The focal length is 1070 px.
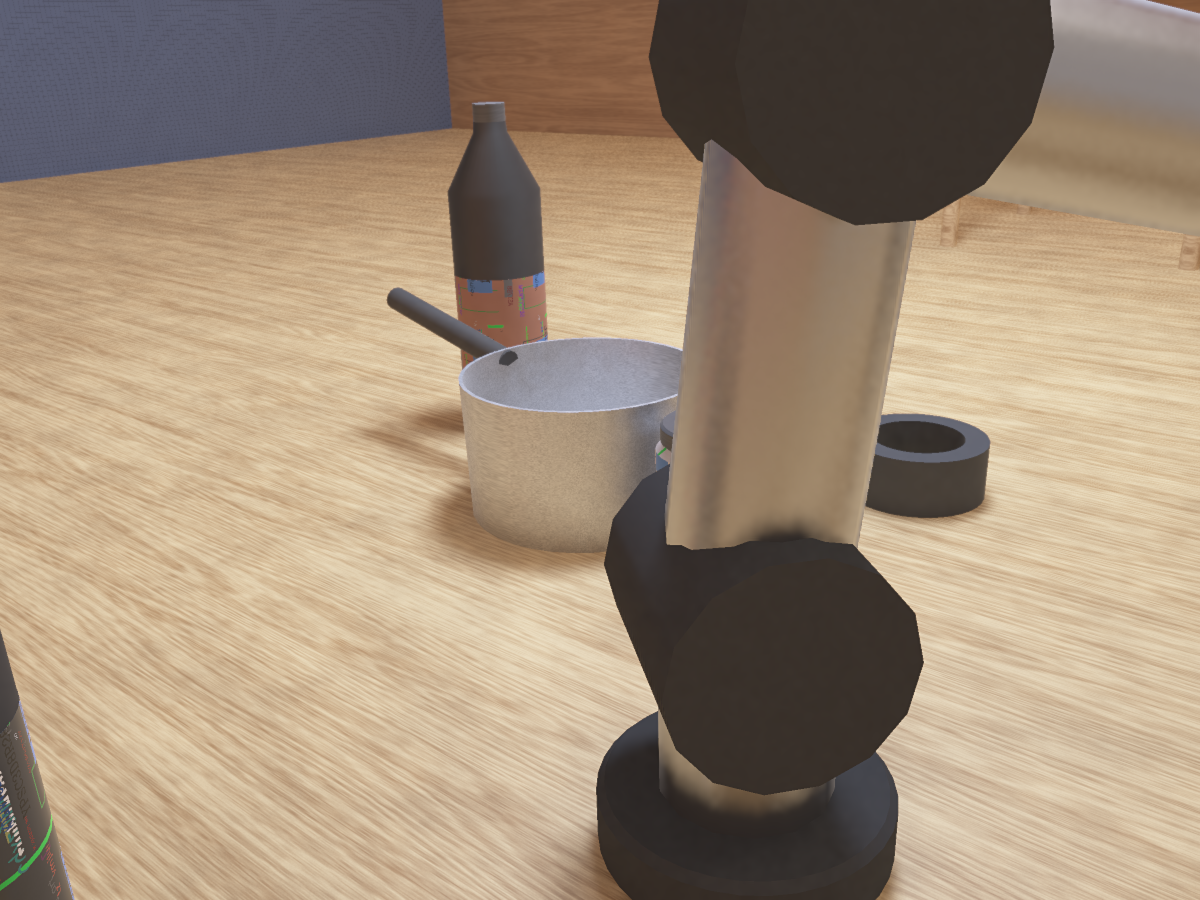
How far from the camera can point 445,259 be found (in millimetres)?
1890

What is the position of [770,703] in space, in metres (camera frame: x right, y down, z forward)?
(0.068, 0.101, 0.427)

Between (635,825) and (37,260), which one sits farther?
(37,260)

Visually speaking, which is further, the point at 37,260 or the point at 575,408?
the point at 37,260

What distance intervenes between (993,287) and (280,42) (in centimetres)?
305.7

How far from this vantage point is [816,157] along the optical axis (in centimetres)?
35.1

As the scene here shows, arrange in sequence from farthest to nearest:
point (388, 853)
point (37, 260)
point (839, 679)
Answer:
point (37, 260) > point (388, 853) > point (839, 679)

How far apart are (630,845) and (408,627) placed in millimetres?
289

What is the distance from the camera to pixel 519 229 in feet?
3.254

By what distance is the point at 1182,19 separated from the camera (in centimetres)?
40.4

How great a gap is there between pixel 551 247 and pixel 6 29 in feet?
7.117

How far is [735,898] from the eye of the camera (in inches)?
17.72

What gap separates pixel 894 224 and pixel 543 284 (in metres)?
0.674

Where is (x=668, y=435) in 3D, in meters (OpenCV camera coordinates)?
(0.047, -0.010, 0.735)

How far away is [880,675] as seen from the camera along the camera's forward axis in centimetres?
43.2

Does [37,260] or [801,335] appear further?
[37,260]

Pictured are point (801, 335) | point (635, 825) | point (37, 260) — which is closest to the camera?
point (801, 335)

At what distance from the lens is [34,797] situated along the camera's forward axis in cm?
39.3

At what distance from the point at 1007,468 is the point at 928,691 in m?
0.371

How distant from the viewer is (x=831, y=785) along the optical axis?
0.495 meters

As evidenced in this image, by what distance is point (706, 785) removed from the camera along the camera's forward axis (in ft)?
1.548

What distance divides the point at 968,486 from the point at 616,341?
0.321 meters

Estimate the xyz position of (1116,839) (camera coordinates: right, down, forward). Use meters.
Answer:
(0.249, 0.188, 0.515)
